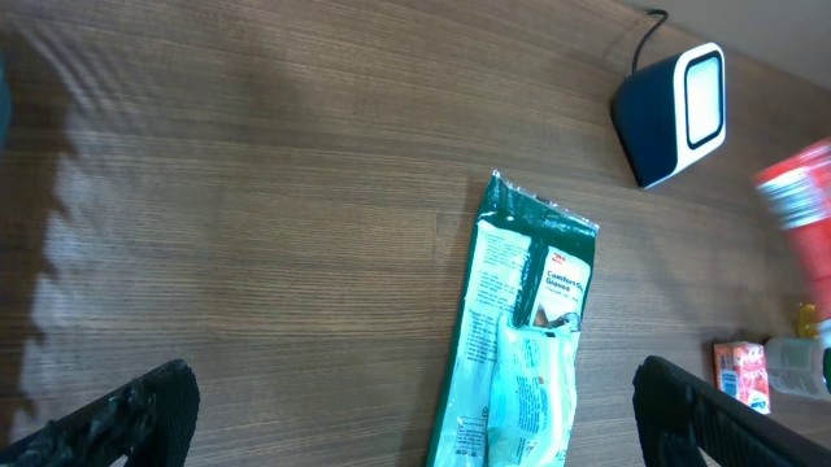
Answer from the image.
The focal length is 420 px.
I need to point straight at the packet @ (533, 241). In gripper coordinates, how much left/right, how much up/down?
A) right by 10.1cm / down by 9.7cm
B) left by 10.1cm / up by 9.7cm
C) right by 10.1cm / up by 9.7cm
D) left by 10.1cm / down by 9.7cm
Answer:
A) right by 10.1cm / down by 9.7cm
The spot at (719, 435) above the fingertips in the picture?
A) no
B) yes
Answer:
A) no
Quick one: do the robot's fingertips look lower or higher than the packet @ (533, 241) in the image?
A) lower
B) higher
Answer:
A) lower
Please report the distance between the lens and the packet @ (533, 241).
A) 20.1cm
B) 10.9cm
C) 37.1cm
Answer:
C) 37.1cm
